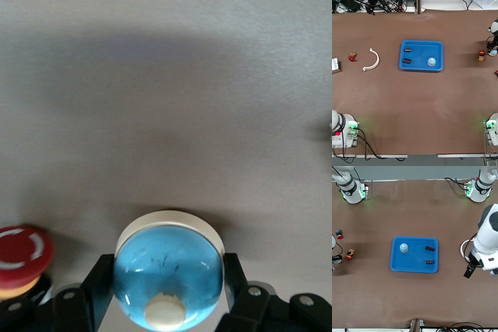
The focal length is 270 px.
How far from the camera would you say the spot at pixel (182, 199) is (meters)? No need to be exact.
0.15

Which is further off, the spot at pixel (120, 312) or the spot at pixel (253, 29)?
spot at pixel (120, 312)

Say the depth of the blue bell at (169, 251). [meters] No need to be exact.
0.13

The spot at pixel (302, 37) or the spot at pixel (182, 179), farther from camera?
spot at pixel (182, 179)

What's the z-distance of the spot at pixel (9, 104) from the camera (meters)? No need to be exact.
0.14

